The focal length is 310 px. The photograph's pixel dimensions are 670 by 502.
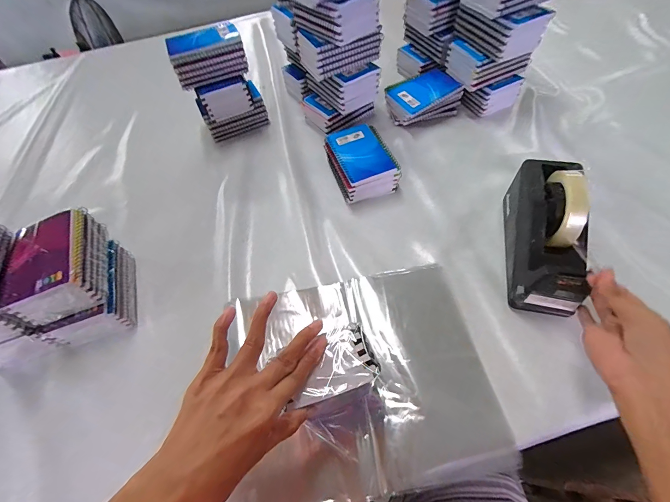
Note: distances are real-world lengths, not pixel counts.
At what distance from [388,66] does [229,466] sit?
112.7cm

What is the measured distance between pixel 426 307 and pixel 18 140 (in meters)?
0.987

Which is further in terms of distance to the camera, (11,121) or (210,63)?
(11,121)

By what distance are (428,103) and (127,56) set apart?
1032mm

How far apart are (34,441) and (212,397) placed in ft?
1.211

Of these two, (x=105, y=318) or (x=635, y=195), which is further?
(x=635, y=195)

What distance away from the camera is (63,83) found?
895 millimetres

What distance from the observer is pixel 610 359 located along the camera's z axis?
29.0 centimetres

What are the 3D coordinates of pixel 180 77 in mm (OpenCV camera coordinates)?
(-281, -317, 571)

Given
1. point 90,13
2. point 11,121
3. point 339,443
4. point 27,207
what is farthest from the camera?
point 90,13

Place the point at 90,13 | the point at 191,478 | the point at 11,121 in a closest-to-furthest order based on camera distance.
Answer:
the point at 191,478, the point at 11,121, the point at 90,13

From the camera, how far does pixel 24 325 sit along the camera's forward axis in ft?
1.325

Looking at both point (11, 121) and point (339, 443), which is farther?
point (11, 121)

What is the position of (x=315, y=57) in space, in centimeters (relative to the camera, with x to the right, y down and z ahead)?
(-3.4, -34.2, 55.3)

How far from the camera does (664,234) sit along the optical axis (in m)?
0.457

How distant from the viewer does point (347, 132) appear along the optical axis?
58.7 centimetres

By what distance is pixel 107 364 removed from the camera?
45.3 centimetres

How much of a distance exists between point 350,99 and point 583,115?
471 mm

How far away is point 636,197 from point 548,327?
27.2 cm

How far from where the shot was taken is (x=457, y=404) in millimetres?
376

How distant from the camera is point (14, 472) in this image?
389 millimetres

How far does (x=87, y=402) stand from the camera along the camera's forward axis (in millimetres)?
434

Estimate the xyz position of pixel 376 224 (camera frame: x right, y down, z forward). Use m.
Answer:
(0.069, -0.044, 0.524)
